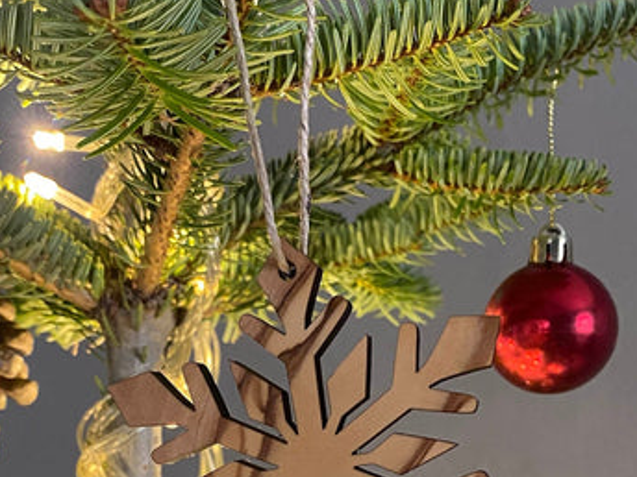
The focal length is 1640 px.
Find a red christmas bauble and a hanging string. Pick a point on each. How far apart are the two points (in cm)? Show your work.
Red christmas bauble: at (552, 320), depth ≈ 43.0 cm
Hanging string: at (550, 143), depth ≈ 46.3 cm
Difference across the image ≈ 5.3 cm
Depth difference = 46.3 − 43.0 = 3.3 cm
Total distance = √(difference across the image² + depth difference²) = √(5.3² + 3.3²) = 6.2 cm
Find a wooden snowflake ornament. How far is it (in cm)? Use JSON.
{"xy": [321, 470], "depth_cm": 32.3}
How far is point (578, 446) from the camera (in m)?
0.625
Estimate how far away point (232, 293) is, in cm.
39.3
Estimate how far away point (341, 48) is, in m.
0.328
